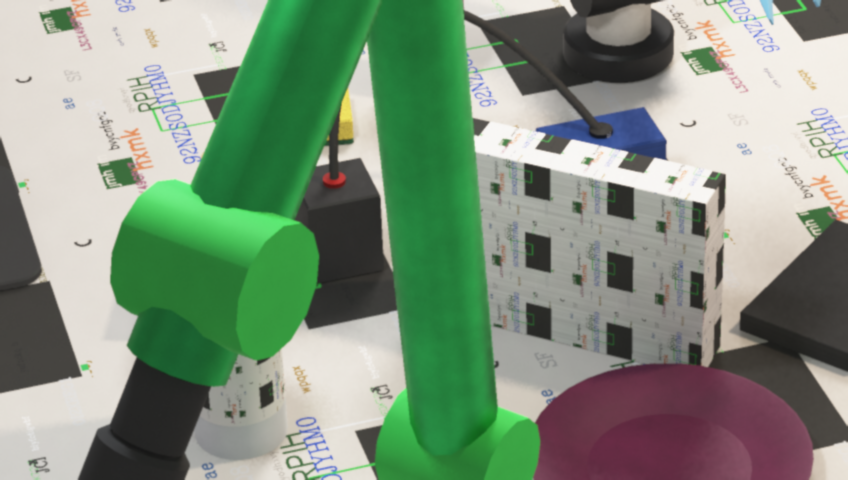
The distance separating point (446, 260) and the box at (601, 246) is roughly 0.52 metres.
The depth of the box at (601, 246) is 2.79 metres.
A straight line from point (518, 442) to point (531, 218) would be 0.41 metres long.
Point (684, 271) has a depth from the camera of 2.76 metres.
